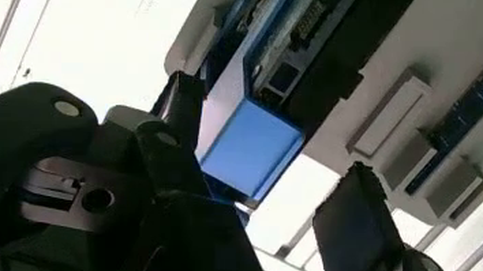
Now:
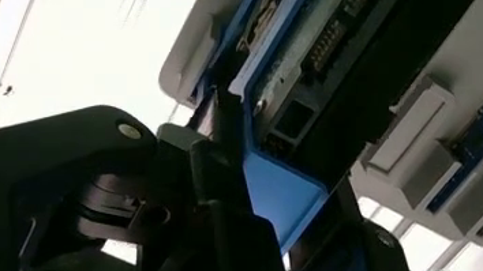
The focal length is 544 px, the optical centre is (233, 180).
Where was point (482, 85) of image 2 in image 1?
[458, 80]
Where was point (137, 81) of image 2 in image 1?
[145, 67]
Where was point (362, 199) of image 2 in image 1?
hidden
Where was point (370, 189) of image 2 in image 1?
hidden
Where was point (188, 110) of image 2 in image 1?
hidden
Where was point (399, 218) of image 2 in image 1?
hidden
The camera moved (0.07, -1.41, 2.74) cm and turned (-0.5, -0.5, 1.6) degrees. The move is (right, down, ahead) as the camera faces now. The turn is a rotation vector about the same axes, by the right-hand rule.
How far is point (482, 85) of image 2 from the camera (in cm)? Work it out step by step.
Match in image 1: (458, 80)
Lens distortion: small
Without the rotation = (458, 80) rotated by (0.5, 0.5, -1.6) degrees = (461, 68)
Parallax in x = 461 - 482 = -21 px
Pixels from centre = 461 - 233 = 228 px
Depth = (focal length · move right - pixels from centre · move ahead) / parallax = (544 · 0.07 - 228 · 2.74) / (-21) = (38.08 - 624.72) / (-21) = -586.64 / (-21) = 27.9 cm
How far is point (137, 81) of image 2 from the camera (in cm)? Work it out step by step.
Match in image 1: (145, 67)
Lens distortion: small
Without the rotation = (145, 67) rotated by (0.5, 0.5, -1.6) degrees = (147, 65)
Parallax in y = 65 - 81 = -16 px
Pixels from centre = 65 - 180 = -115 px
Depth = (focal length · move down - pixels from centre · move ahead) / parallax = (544 · (-1.41) - (-115) · 2.74) / (-16) = (-767.04 - (-315.1)) / (-16) = -451.94 / (-16) = 28.2 cm
